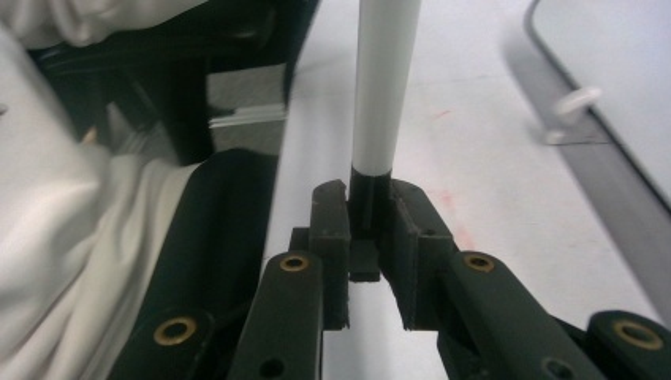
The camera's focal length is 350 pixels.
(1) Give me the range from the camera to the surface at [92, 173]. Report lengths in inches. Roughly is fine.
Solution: 11in
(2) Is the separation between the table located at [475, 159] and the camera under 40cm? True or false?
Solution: true
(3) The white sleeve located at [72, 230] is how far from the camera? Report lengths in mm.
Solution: 242mm
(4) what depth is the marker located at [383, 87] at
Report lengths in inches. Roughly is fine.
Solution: 3in
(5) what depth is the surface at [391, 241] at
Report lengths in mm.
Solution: 89mm
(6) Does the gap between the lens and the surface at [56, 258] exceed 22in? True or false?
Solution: false
